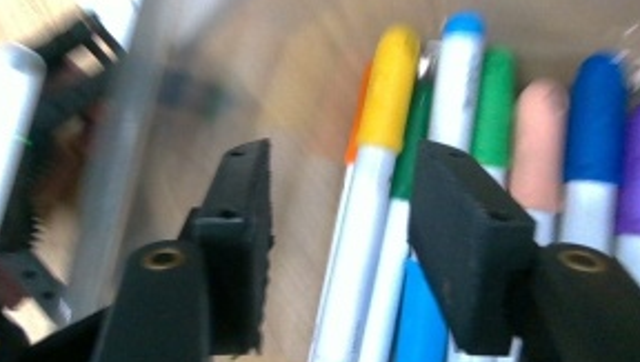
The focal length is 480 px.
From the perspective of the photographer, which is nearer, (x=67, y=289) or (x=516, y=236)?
(x=516, y=236)

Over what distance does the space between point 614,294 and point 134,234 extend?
0.22 metres

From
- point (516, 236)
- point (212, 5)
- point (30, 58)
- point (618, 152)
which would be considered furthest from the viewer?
point (212, 5)

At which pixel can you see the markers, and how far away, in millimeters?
[536,156], 170 millimeters

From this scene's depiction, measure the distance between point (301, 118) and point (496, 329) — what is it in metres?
0.15

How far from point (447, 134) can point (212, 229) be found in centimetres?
11.7

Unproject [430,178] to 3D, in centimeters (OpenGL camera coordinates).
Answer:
(2.3, 0.1, -10.3)

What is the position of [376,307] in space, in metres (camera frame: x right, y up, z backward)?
(0.020, -0.046, -0.180)

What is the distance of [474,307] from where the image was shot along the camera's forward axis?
0.08 meters

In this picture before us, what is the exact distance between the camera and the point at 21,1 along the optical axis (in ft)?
0.94

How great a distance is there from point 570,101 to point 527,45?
0.116ft

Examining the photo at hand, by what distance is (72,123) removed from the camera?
0.637ft

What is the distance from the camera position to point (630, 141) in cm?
16.5

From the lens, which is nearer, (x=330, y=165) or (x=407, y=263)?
(x=407, y=263)

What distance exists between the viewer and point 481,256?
0.08m

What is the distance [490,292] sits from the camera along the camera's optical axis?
0.266 feet

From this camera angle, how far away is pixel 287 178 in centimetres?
21.9

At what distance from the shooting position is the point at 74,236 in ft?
0.82
